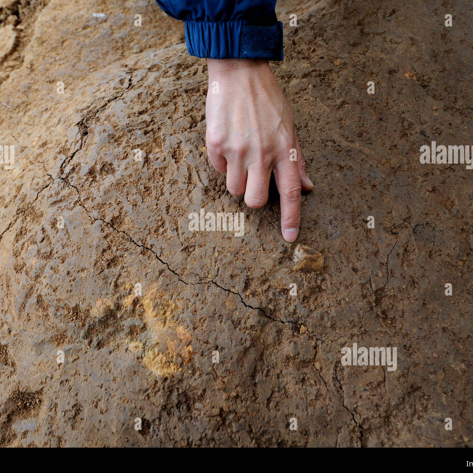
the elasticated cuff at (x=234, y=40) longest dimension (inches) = 4
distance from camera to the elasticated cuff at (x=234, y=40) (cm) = 49
